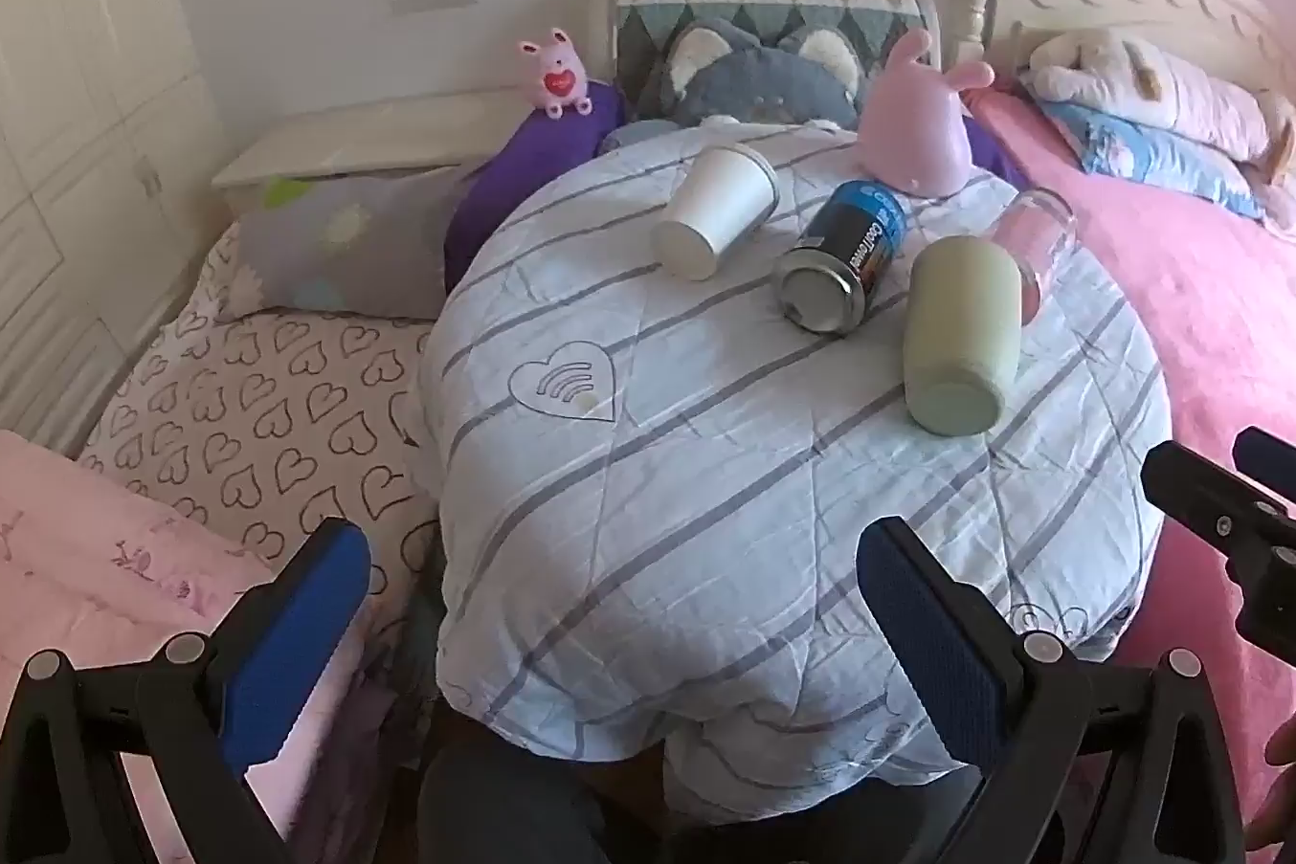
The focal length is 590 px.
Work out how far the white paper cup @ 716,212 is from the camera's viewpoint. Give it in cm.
Around 37.8 cm
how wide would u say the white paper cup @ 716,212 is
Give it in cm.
Around 5.6 cm
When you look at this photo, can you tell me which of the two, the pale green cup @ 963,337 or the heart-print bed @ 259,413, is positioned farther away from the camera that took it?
The heart-print bed
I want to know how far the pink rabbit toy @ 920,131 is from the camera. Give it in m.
Around 0.431 m
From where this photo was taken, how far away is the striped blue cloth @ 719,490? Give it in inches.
Around 11.1 in
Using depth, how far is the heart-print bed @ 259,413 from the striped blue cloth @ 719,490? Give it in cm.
Around 93.1 cm
